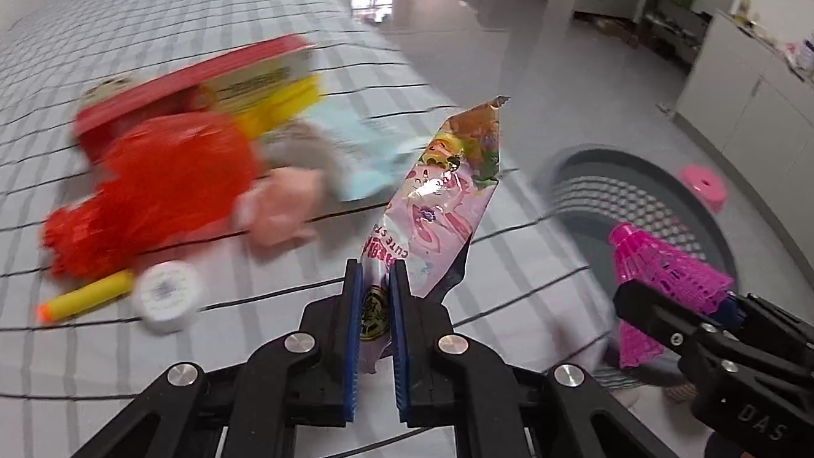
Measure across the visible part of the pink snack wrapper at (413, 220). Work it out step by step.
Real size ≈ 3.3 cm
Edges: (387, 203), (459, 251)
Apparent size = √((459 - 387)² + (251 - 203)²) = 87 px
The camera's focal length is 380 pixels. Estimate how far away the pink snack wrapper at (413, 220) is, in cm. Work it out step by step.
Depth = focal length × real size / apparent size = 380 × 3.3 / 87 = 14.4 cm
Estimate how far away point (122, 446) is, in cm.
4.2
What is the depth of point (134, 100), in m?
0.24
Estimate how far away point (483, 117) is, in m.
0.16
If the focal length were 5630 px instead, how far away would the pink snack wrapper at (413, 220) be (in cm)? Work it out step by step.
Depth = focal length × real size / apparent size = 5630 × 3.3 / 87 = 213.6 cm
